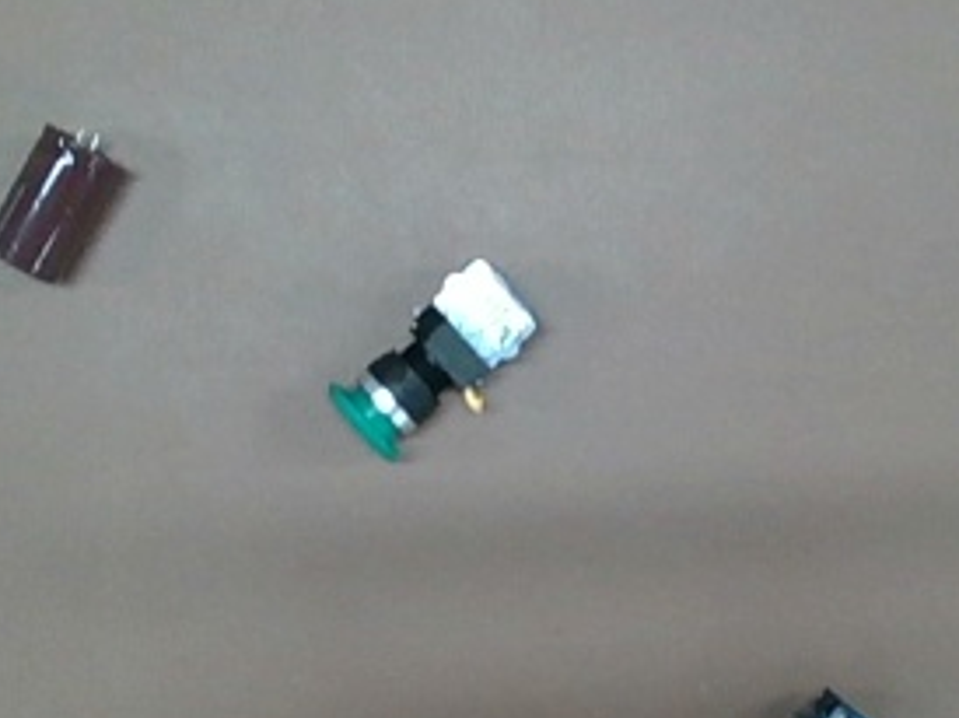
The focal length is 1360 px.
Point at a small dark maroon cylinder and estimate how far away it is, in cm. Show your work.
Position in the image: (64, 190)
Edge pixels: (21, 267), (96, 137)
Size in pixels = sqrt((96 - 21)^2 + (267 - 137)^2) = 150 px
True size ≈ 5.5 cm
Depth = focal length * true size / size in pixels = 1360 * 5.5 / 150 = 49.9 cm
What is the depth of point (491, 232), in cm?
51.6
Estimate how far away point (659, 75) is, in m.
0.507
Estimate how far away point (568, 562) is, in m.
0.538
